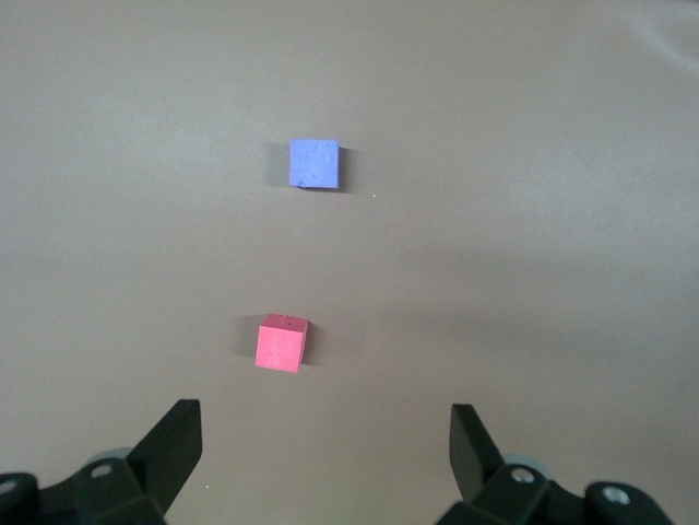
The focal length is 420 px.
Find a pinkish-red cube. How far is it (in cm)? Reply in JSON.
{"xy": [282, 343], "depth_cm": 58.0}
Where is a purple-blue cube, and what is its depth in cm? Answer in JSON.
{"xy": [316, 165], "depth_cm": 54.1}
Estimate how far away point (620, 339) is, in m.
0.633
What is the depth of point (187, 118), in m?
0.586
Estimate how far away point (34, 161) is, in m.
0.596
